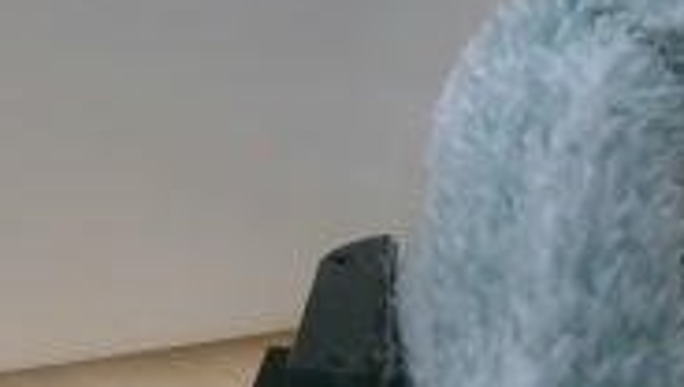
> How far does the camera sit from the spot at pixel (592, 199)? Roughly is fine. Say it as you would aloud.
Seven centimetres.
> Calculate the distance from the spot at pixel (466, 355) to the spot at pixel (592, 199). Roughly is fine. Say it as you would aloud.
Two centimetres.
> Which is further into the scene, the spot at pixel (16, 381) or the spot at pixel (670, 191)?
The spot at pixel (16, 381).
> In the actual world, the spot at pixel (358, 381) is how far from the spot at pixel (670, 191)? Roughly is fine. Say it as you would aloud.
Three centimetres.
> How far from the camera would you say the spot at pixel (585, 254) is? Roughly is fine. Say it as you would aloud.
Seven centimetres.
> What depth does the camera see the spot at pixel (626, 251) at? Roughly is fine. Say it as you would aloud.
Seven centimetres.
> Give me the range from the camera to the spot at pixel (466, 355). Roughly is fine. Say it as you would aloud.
Seven centimetres.
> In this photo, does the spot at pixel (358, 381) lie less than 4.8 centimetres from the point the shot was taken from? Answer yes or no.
No.
